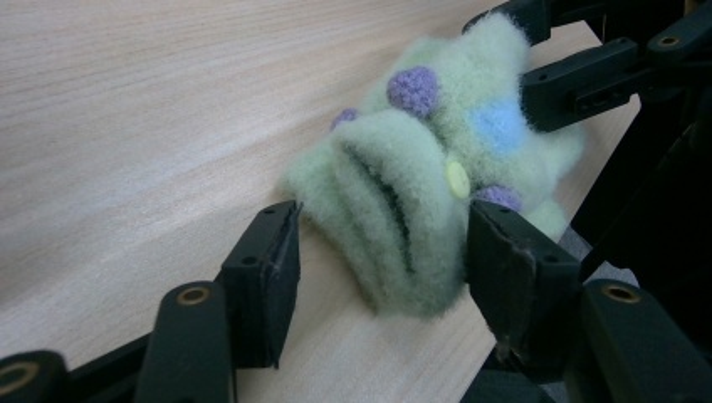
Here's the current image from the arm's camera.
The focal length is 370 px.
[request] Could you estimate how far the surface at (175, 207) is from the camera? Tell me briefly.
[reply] Roughly 101 mm from the viewpoint.
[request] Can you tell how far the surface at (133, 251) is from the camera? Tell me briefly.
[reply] The depth is 92 mm.
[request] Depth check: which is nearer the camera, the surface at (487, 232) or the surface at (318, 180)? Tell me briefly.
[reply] The surface at (487, 232) sits closer.
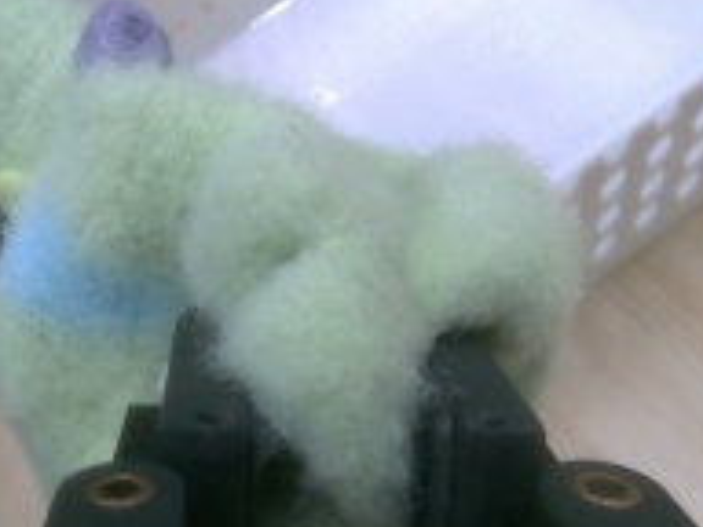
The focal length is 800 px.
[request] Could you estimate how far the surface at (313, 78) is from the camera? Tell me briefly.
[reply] Roughly 331 mm from the viewpoint.
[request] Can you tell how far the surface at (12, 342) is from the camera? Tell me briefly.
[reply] The depth is 87 mm.
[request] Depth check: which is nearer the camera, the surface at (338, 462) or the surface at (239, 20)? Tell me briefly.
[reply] The surface at (338, 462) sits closer.
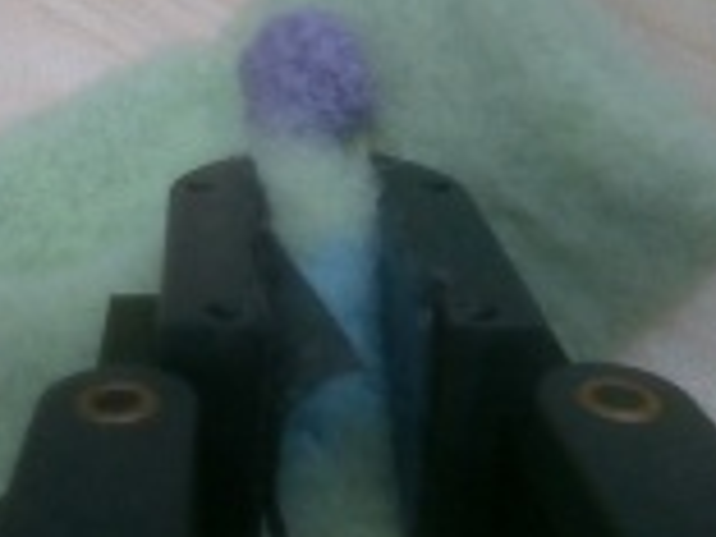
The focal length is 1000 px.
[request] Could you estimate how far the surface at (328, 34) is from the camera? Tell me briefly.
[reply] Roughly 107 mm from the viewpoint.
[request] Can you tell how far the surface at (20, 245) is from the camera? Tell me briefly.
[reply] The depth is 104 mm.
